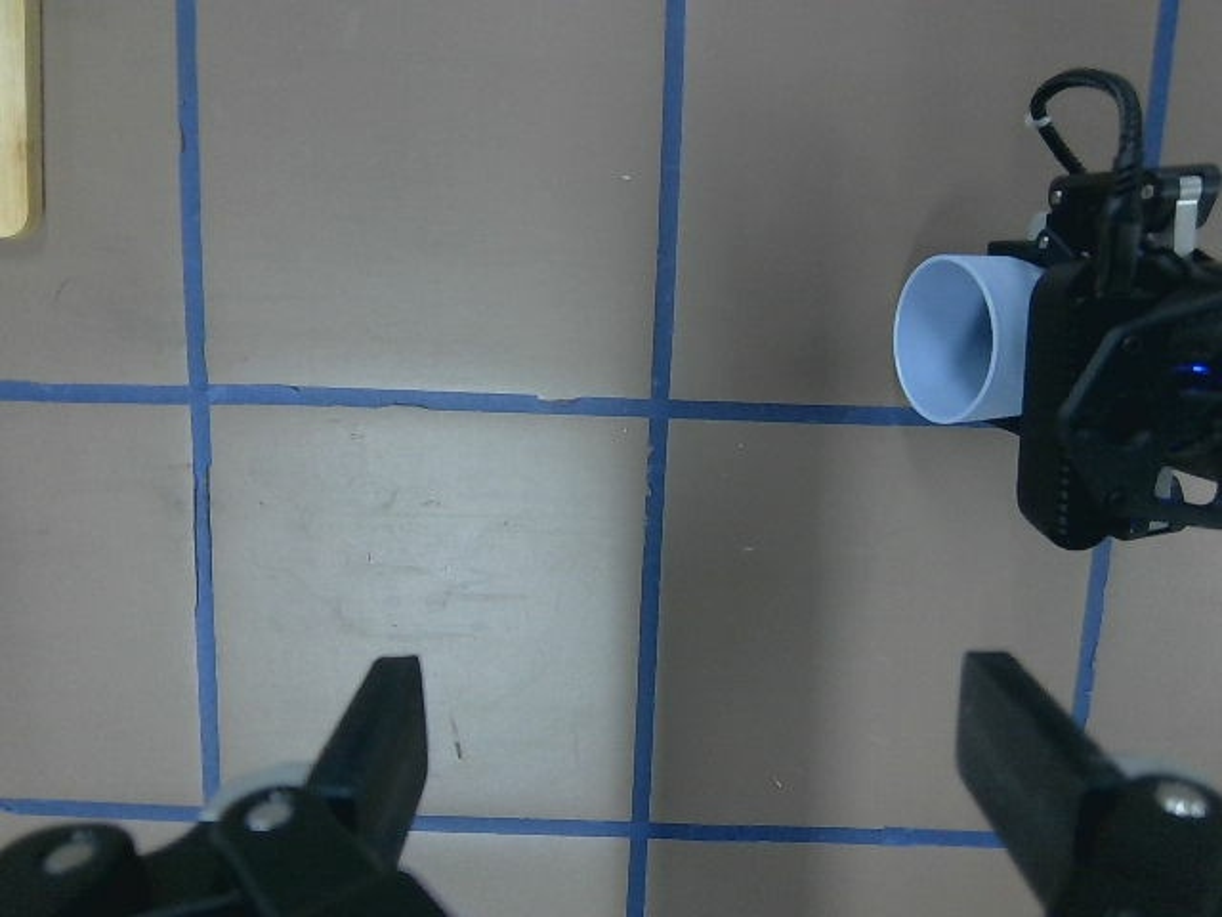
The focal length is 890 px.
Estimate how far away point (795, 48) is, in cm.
43.6
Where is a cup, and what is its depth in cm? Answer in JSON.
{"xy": [963, 339], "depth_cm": 42.3}
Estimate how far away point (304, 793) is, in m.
0.10
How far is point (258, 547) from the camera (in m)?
0.47
